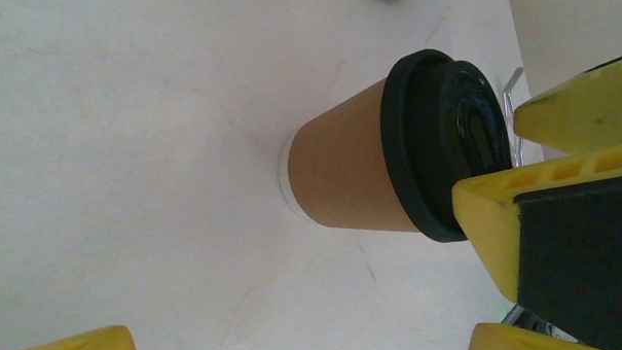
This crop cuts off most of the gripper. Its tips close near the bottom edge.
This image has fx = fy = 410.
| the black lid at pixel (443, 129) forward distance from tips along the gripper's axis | 83 millimetres |
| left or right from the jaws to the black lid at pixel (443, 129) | Right |
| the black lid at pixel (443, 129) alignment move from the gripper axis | Right: 55 millimetres, up: 27 millimetres |
